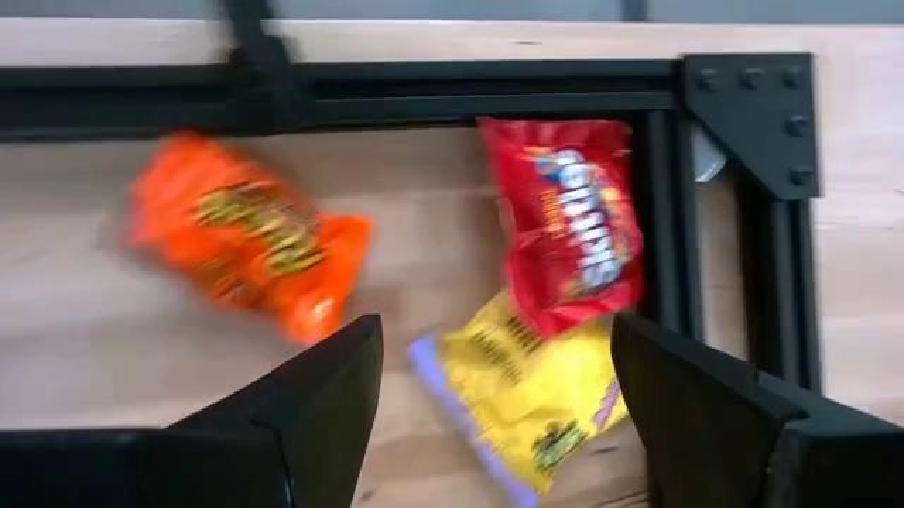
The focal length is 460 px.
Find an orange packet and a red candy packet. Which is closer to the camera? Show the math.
Orange packet: pixel (264, 253), depth ≈ 15.3 cm
Red candy packet: pixel (560, 161), depth ≈ 17.7 cm
Comparison: 15.3 < 17.7
Closer to the camera: orange packet
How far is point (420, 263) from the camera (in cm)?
18.5
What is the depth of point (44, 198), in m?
0.161
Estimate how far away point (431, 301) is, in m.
0.186
